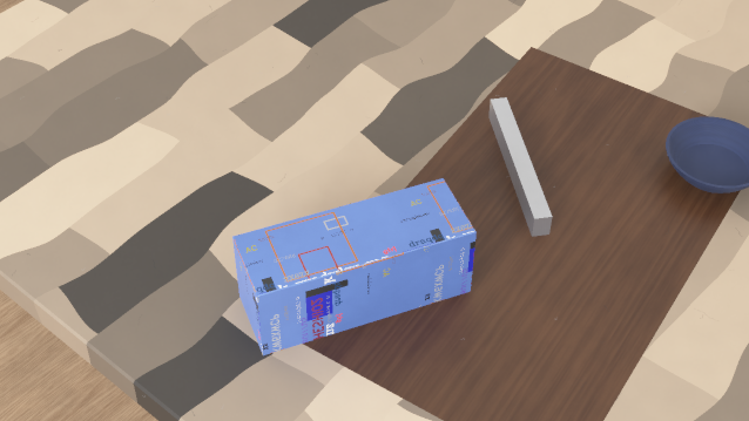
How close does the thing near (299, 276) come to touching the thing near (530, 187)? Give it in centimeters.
7 cm
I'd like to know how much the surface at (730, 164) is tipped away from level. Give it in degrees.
0 degrees
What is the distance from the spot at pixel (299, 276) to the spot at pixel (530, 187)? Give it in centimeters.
23 cm
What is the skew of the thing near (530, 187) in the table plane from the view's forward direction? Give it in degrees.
10 degrees
